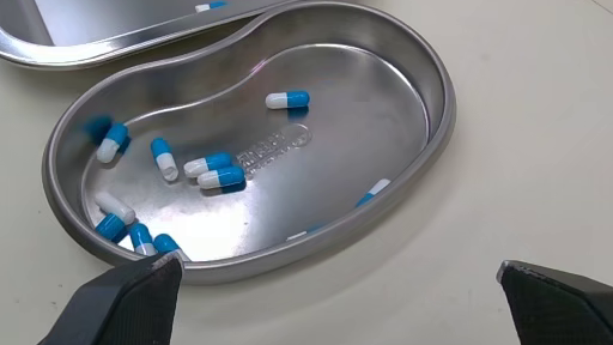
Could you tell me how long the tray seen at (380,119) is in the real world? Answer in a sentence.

At full length, the tray seen at (380,119) measures close to 17.1 centimetres.

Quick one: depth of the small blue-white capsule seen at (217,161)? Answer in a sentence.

The distance between the lens and the small blue-white capsule seen at (217,161) is 20.3 centimetres.

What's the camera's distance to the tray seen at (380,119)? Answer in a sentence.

The estimated depth of the tray seen at (380,119) from the camera is 22.9 centimetres.

